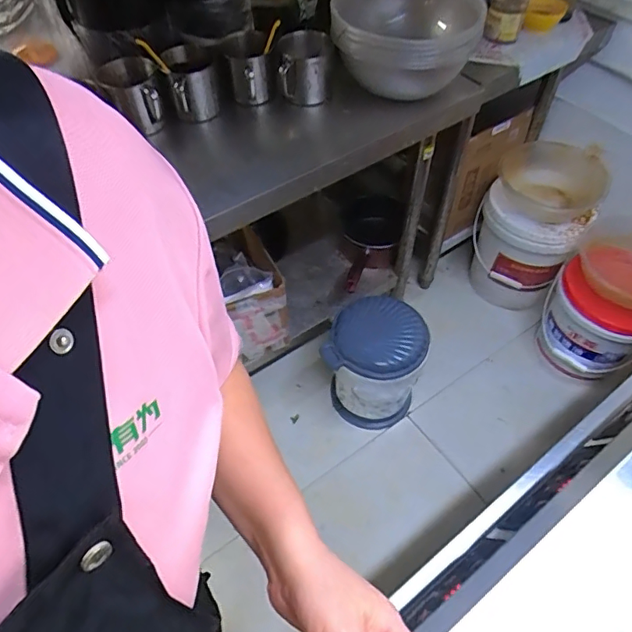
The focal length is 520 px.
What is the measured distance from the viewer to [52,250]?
0.583 ft

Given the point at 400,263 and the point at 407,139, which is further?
the point at 400,263

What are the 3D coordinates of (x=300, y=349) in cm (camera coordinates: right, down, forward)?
(-4.8, 10.6, 161.5)

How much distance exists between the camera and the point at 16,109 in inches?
7.30

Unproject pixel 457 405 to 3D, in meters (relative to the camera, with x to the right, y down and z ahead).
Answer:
(0.439, 0.277, 1.601)

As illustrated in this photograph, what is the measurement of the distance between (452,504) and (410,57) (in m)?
1.147

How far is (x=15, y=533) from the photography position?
19.1 centimetres

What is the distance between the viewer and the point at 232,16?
1.023 m

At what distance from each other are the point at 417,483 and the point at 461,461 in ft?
0.464

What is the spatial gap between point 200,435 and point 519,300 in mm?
1656

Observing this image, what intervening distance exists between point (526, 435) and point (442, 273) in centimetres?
69.2

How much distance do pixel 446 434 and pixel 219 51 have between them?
117.4 cm

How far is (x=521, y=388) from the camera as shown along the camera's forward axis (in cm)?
164.7

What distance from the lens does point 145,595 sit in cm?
23.4

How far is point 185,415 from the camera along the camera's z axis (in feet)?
0.859

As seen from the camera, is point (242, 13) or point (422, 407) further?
point (422, 407)

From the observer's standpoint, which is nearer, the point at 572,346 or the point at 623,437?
the point at 623,437

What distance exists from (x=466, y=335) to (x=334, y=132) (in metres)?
1.009

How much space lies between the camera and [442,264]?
194.1 cm

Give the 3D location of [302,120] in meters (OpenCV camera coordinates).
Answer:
(-0.029, -0.409, 1.081)

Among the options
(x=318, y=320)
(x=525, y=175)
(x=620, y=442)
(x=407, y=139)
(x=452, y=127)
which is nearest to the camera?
(x=620, y=442)

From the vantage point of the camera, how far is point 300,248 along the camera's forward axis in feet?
5.412

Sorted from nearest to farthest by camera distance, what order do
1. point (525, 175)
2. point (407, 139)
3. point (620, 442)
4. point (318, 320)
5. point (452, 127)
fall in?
point (620, 442)
point (407, 139)
point (452, 127)
point (318, 320)
point (525, 175)
